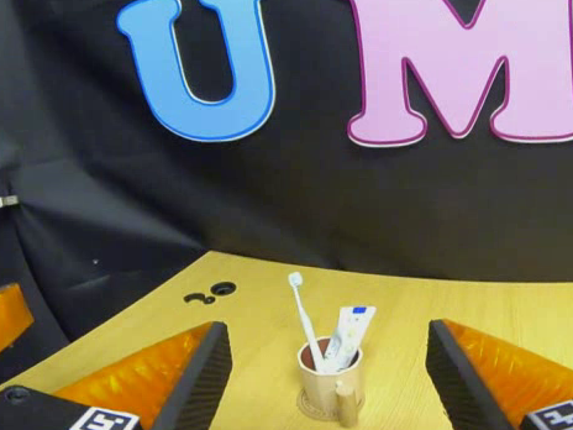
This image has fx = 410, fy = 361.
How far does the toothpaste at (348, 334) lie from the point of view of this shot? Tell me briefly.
The toothpaste at (348, 334) is at a depth of 0.410 m.
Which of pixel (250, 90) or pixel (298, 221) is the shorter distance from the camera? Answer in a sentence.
Between pixel (250, 90) and pixel (298, 221), the lens is nearest to pixel (250, 90).
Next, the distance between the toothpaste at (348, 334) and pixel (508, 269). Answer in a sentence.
Pixel (508, 269) lies at a distance from the toothpaste at (348, 334) of about 0.395 m.
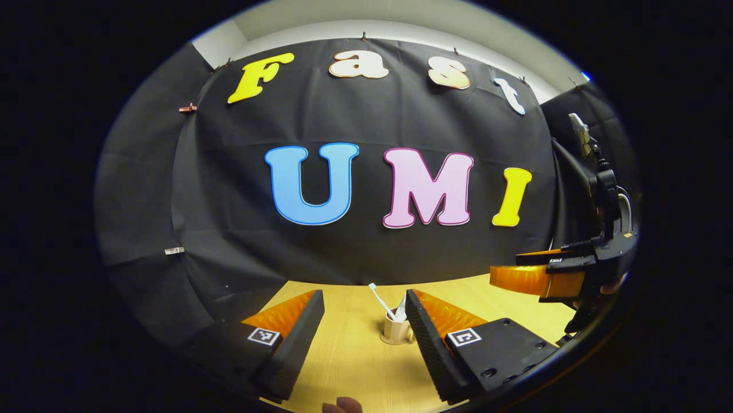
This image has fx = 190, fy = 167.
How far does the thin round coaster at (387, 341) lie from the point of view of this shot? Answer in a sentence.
The thin round coaster at (387, 341) is at a depth of 0.397 m.
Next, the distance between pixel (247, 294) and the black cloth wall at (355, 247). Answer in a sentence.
The black cloth wall at (355, 247) lies at a distance from pixel (247, 294) of about 0.565 m.
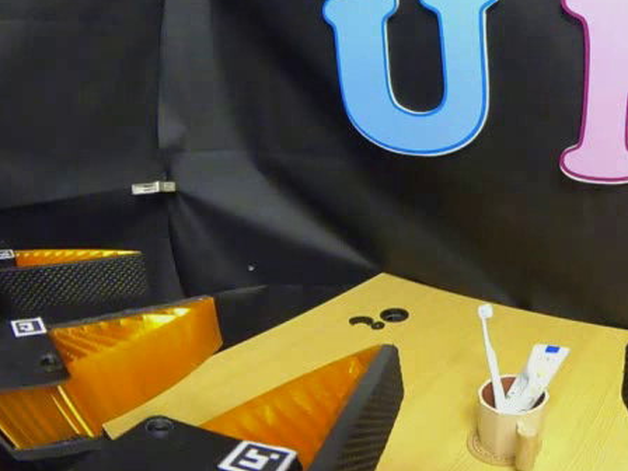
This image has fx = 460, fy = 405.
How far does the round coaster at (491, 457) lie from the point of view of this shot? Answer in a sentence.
The round coaster at (491, 457) is at a depth of 0.458 m.
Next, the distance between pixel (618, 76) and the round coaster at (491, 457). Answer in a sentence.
The round coaster at (491, 457) lies at a distance from pixel (618, 76) of about 0.567 m.
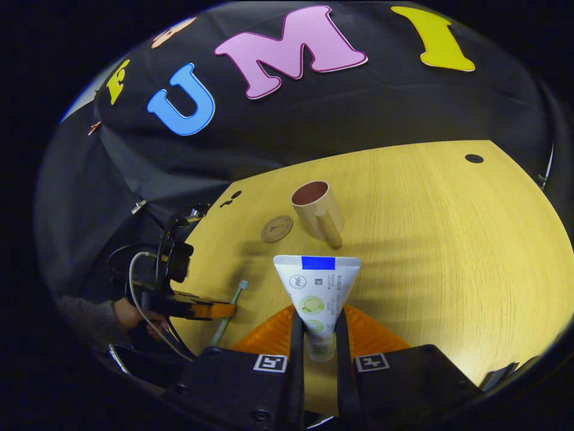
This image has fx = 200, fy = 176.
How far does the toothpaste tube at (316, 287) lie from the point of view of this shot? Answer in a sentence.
The toothpaste tube at (316, 287) is at a depth of 0.100 m.
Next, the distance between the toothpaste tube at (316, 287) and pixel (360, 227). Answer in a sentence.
Pixel (360, 227) lies at a distance from the toothpaste tube at (316, 287) of about 0.266 m.
